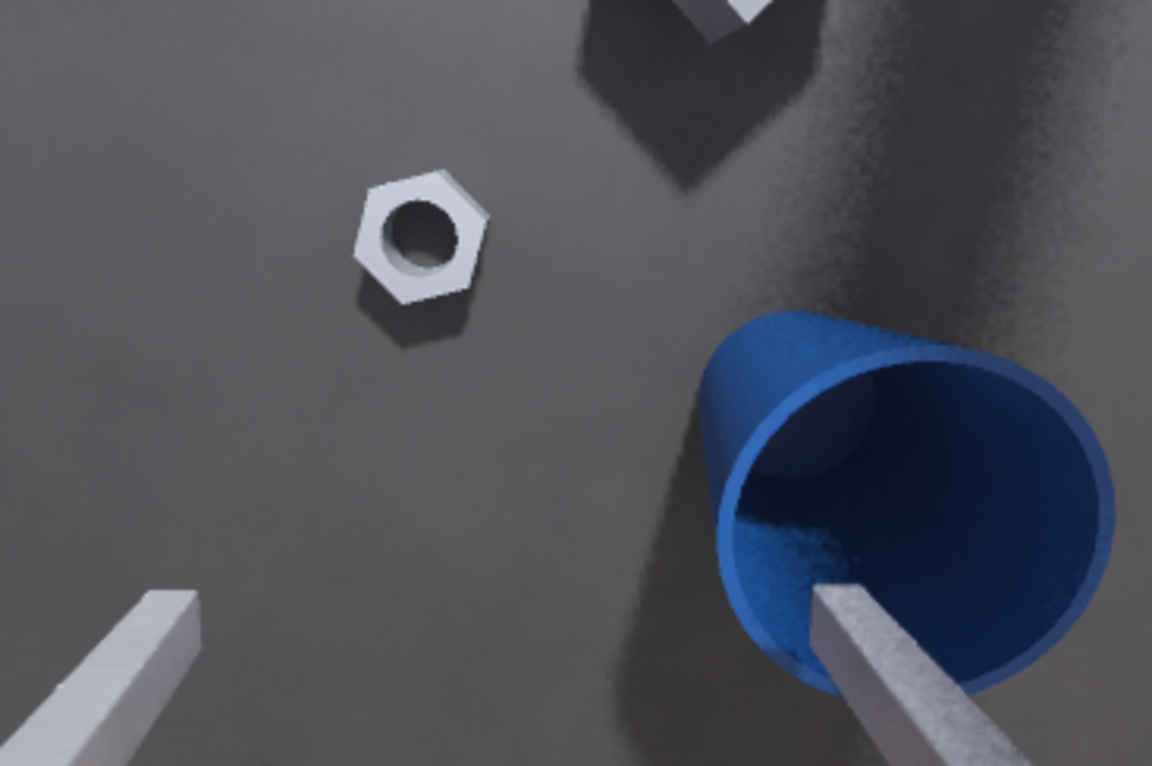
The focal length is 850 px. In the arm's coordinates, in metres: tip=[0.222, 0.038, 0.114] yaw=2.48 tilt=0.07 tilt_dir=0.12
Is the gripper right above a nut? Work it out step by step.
Nut: pixel (393, 262)
Where the gripper would land: (523, 410)
Offset right in the picture ≈ -0.035 m
Offset up in the picture ≈ 0.046 m
Picture right, in the arm's axes = (cos(yaw), sin(yaw)) = (cos(2.48), sin(2.48)) = (-0.789, 0.614)
Picture up, in the arm's axes = (-sin(yaw), cos(yaw)) = (-0.614, -0.789)
Move = offset right × picture right + offset up × picture up = -0.035 × (-0.789, 0.614) + 0.046 × (-0.614, -0.789) = (-0.001, -0.058) m
New position = tip + move = (0.222, 0.038) + (-0.001, -0.058) = (0.221, -0.020) m
Distance to move = √((-0.001)² + (-0.058)²) = 0.058 m
Lined up (within 0.02 m)? 0.058 ≥ 0.02, so no
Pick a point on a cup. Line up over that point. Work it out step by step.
Cup: pixel (899, 491)
Where the gripper would land: (523, 410)
Offset right in the picture ≈ 0.100 m
Offset up in the picture ≈ -0.011 m
Picture right, in the arm's axes = (cos(yaw), sin(yaw)) = (cos(2.48), sin(2.48)) = (-0.789, 0.614)
Picture up, in the arm's axes = (-sin(yaw), cos(yaw)) = (-0.614, -0.789)
Move = offset right × picture right + offset up × picture up = 0.100 × (-0.789, 0.614) + (-0.011) × (-0.614, -0.789) = (-0.072, 0.070) m
New position = tip + move = (0.222, 0.038) + (-0.072, 0.070) = (0.150, 0.108) m
Distance to move = √((-0.072)² + 0.070²) = 0.100 m
Lined up already (within 0.02 m)? 0.100 ≥ 0.02, so no
